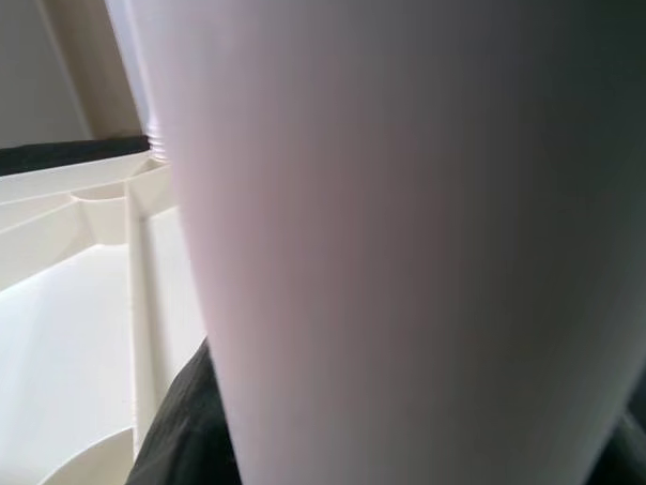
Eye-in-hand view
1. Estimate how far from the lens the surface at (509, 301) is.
It's roughly 0.052 metres from the lens.
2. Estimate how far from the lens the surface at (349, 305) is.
It's roughly 0.055 metres from the lens.
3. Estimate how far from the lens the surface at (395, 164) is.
It's roughly 0.048 metres from the lens.
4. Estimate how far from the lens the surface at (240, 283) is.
It's roughly 0.061 metres from the lens.
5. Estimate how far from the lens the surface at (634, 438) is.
It's roughly 0.062 metres from the lens.
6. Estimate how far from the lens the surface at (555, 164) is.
It's roughly 0.046 metres from the lens.
